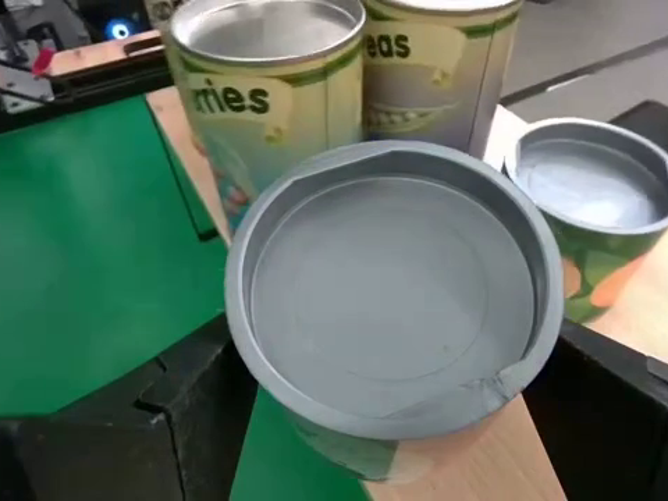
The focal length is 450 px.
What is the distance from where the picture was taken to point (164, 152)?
0.548 metres

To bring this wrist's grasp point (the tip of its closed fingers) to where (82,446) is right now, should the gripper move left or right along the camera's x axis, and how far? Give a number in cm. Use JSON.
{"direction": "left", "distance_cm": 4.0}

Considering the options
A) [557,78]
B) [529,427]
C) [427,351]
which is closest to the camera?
[427,351]

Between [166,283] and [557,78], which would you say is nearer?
[166,283]

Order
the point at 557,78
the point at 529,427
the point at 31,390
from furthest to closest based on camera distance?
1. the point at 557,78
2. the point at 31,390
3. the point at 529,427

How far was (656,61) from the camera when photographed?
7.493ft

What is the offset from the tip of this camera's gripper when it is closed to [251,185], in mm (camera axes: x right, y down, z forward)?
(-49, -44, 74)

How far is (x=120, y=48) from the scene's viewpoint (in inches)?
26.62

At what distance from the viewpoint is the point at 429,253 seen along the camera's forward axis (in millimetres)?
93

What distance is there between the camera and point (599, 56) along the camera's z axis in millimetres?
2365

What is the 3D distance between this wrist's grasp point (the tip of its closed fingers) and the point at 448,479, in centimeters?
8.4

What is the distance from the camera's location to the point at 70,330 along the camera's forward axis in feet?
1.272

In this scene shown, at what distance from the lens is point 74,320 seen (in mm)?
394

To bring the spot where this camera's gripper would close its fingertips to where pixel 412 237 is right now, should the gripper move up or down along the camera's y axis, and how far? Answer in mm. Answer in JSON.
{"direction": "up", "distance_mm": 21}

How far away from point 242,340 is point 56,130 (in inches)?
25.17

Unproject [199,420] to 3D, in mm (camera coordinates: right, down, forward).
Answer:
(-20, 26, 70)

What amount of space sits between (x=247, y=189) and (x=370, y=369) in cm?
11.8

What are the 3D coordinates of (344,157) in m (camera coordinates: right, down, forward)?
(0.002, -0.020, 0.099)

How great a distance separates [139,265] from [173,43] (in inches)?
12.50

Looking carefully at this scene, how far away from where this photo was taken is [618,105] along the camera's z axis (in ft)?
6.644

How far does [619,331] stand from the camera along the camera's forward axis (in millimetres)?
184

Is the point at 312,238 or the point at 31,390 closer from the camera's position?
the point at 312,238

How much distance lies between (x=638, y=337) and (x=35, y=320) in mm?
438

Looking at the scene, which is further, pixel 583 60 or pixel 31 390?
pixel 583 60

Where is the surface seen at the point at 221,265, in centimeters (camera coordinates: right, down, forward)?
(-10.3, 1.3, 42.6)

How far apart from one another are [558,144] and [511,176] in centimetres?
4.0

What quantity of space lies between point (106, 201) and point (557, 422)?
1.663 ft
